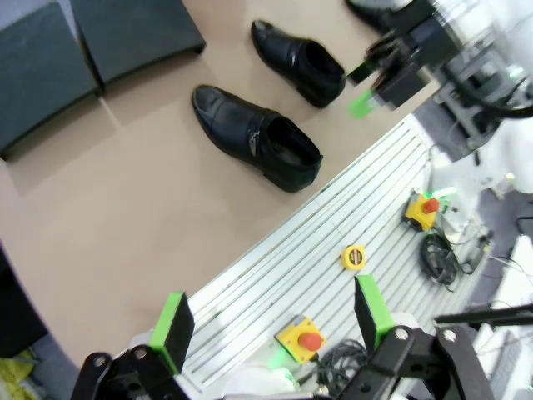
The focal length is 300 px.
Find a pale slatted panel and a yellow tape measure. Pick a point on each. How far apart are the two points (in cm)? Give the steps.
Pale slatted panel: pixel (291, 267), depth ≈ 67.0 cm
Yellow tape measure: pixel (354, 257), depth ≈ 70.6 cm
Offset across the image ≈ 15.6 cm
Depth offset = 70.6 − 67.0 = 3.6 cm
Straight-line distance = √(offset across the image² + depth offset²) = √(15.6² + 3.6²) = 16.0 cm
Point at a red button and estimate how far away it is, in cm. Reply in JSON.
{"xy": [301, 337], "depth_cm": 56.0}
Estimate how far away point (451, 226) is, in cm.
83.2
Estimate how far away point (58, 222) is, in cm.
41.4
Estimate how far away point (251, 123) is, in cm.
48.8
